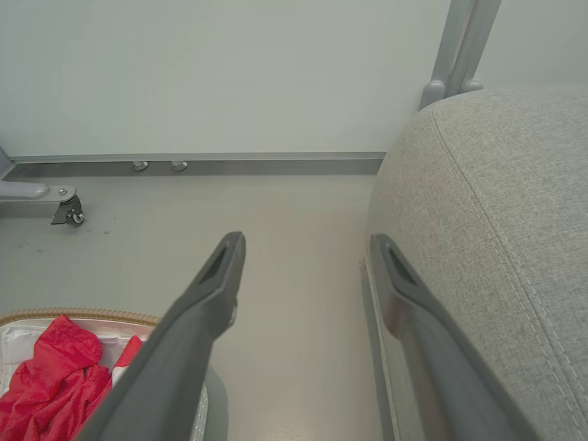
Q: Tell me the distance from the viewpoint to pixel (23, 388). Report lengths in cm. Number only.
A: 36.4
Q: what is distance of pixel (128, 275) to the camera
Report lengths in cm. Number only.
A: 58.4
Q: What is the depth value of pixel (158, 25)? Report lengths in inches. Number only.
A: 20.2
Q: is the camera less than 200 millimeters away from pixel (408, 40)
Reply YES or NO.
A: NO
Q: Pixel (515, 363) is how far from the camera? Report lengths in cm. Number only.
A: 17.0
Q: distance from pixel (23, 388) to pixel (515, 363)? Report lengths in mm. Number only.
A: 501
